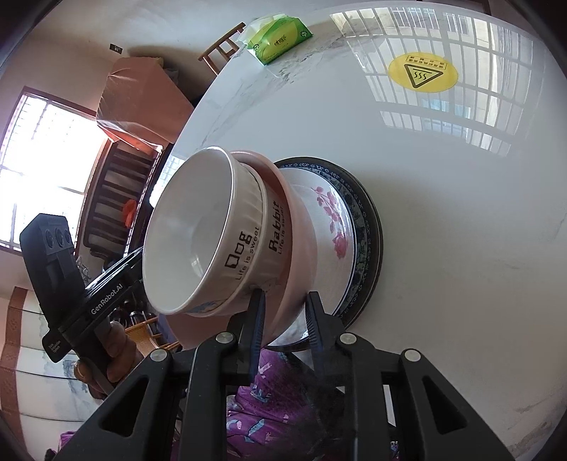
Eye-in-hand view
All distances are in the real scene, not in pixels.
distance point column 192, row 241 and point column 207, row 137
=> approx. 0.360 metres
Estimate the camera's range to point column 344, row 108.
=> approx. 0.230 metres
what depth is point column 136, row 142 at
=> approx. 1.801 metres
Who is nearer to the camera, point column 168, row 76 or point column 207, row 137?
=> point column 207, row 137
